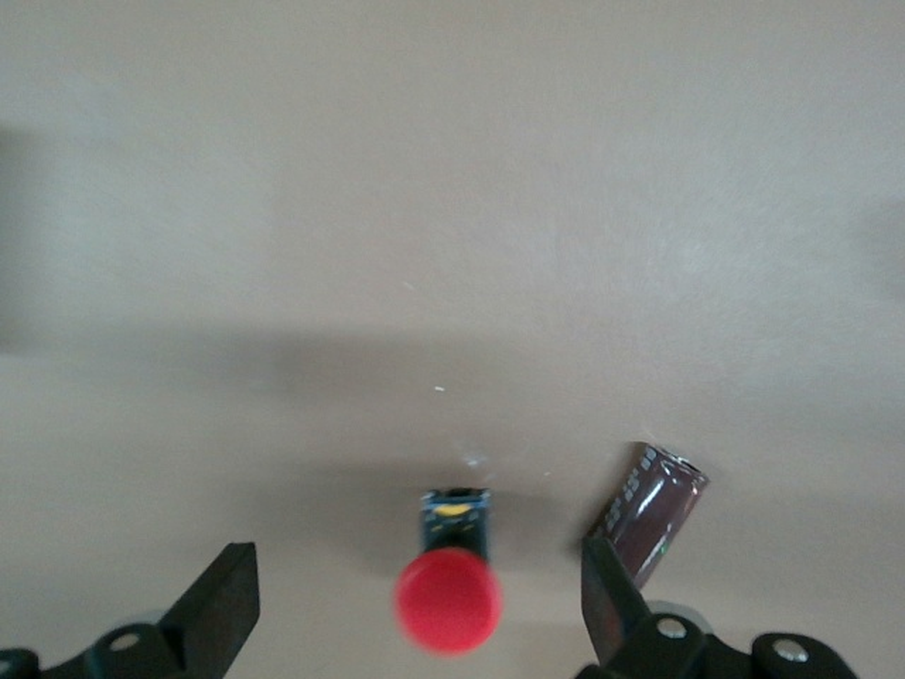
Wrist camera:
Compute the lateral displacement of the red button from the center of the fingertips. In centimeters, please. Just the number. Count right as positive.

+0.7

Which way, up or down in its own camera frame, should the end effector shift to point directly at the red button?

down

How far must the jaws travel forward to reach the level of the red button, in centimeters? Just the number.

2.7

